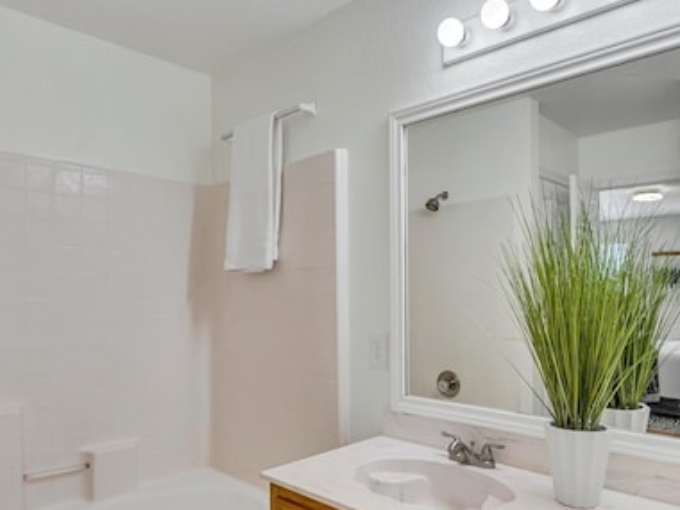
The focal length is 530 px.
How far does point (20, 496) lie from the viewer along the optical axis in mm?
1995

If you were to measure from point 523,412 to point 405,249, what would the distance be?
655mm

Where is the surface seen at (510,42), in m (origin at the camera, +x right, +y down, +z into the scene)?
(0.49, -0.60, 1.55)

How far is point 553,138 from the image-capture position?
58.3 inches

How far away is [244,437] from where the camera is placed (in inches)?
94.0

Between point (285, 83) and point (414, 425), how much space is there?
1.51 m

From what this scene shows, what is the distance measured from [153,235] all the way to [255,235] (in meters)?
0.57

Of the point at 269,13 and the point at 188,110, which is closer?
the point at 269,13

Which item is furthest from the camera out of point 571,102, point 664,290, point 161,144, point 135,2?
point 161,144

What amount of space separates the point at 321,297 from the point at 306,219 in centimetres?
32

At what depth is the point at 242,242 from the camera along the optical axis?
7.55ft

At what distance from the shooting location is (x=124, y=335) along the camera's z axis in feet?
7.81

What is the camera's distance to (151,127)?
2558 mm

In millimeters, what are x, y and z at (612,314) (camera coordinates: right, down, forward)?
(613, 134, 1151)

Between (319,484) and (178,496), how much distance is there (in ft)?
4.20

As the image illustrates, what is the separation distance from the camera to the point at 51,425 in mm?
2139

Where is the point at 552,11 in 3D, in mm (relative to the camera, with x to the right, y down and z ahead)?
(572, -646, 1458)

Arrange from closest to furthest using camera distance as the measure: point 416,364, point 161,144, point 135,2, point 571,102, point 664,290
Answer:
point 664,290, point 571,102, point 416,364, point 135,2, point 161,144

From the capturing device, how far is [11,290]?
211 cm

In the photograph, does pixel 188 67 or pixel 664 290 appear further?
pixel 188 67

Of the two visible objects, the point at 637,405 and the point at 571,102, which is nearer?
the point at 637,405

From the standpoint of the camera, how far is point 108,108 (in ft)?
7.98

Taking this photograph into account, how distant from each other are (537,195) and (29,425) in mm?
2039
